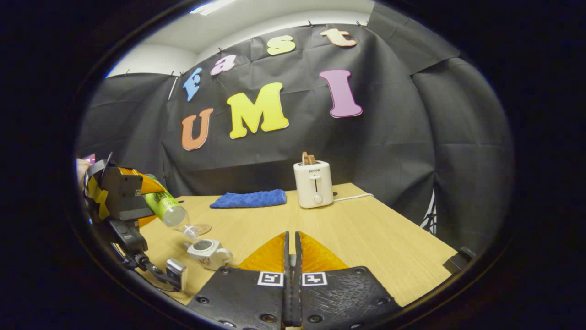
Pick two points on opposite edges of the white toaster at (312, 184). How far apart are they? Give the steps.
Real span ~ 11.8 cm
Endpoints: (296, 186), (331, 182)
Span in pixels = sqrt((331 - 296)**2 + (186 - 182)**2) = 35 px
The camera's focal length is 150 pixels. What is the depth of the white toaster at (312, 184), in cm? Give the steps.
Distance = focal length * real span / span in pixels = 150 * 11.8 / 35 = 50.6 cm
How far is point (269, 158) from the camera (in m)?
0.731
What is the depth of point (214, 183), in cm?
79.6
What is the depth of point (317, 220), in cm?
39.1
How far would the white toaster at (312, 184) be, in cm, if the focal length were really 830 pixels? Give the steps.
Distance = focal length * real span / span in pixels = 830 * 11.8 / 35 = 279.8 cm
